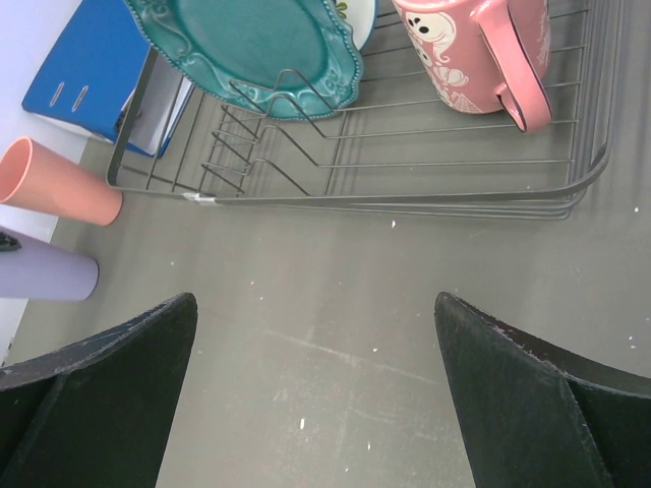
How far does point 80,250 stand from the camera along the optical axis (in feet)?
1.929

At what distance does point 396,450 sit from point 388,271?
13.6cm

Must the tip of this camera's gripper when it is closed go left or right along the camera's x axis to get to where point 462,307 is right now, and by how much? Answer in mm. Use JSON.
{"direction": "right", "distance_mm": 47}

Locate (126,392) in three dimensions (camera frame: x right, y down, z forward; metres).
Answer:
(-0.048, 0.035, 0.096)

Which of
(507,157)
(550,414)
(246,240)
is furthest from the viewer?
(246,240)

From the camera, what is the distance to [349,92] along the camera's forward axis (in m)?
0.357

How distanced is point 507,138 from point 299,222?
0.648 ft

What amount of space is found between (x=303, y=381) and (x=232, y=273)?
0.464ft

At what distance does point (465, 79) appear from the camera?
10.89 inches

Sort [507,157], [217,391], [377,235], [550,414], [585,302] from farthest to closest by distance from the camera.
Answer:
1. [217,391]
2. [377,235]
3. [507,157]
4. [585,302]
5. [550,414]

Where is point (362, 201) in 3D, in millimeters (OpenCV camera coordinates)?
(31, -38, 337)

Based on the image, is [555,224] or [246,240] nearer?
[555,224]

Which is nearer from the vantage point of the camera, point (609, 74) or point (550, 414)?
point (550, 414)

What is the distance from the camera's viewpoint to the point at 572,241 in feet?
0.891

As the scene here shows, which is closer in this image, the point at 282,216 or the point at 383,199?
the point at 383,199

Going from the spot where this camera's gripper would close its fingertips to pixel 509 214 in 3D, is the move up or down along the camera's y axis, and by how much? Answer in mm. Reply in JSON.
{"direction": "up", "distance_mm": 45}

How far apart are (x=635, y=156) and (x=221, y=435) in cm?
40.3

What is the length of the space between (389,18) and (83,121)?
414mm

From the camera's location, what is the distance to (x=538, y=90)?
0.235 meters

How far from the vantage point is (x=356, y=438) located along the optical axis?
30.8 centimetres

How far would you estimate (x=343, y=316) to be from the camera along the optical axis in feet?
1.125

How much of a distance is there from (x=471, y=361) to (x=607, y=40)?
1.022 feet

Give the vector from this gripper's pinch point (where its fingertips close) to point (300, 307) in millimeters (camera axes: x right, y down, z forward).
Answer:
(-19, 35, 218)

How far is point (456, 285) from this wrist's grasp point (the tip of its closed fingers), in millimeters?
185

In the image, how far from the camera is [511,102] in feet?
0.909

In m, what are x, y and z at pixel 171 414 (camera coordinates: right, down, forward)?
(-0.048, 0.052, 0.124)

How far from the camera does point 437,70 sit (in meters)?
0.281
